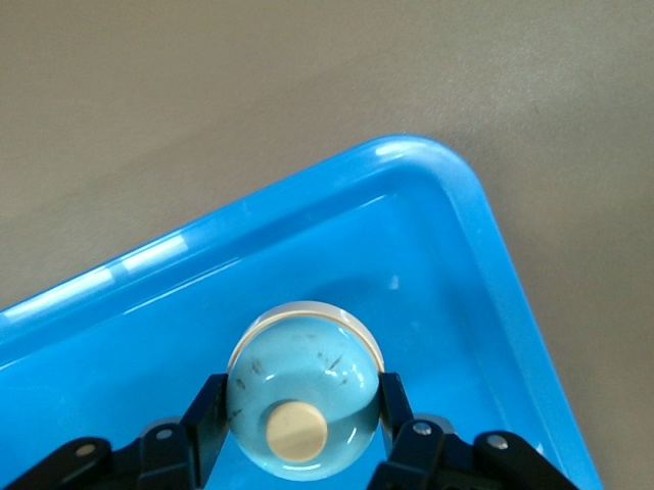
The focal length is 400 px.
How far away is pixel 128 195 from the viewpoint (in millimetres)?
196

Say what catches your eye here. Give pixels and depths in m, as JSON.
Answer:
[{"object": "light blue bell", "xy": [305, 393], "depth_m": 0.129}, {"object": "tray floor", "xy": [440, 255], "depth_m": 0.188}]

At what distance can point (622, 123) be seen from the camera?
0.186m

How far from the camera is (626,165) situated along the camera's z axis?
18.8 centimetres

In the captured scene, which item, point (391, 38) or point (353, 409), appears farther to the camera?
point (391, 38)

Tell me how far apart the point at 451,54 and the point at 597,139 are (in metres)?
0.081

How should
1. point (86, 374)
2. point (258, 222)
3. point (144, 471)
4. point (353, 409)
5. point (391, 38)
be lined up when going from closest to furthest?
point (144, 471) → point (353, 409) → point (258, 222) → point (391, 38) → point (86, 374)

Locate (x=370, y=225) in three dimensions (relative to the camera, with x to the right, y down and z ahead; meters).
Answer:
(0.020, -0.010, 0.191)

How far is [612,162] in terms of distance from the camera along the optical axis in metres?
0.188

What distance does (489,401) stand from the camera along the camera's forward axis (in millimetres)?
200

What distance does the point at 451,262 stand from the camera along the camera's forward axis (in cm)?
18.2

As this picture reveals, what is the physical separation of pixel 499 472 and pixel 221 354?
5.72 inches

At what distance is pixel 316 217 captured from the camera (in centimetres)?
17.9

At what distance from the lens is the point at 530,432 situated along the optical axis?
0.183m

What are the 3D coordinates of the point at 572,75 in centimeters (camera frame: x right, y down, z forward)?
(11.4, -8.1, 18.4)

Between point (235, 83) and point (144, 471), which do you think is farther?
point (235, 83)

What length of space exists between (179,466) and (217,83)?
16.3 centimetres

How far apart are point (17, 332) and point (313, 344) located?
13.5 cm
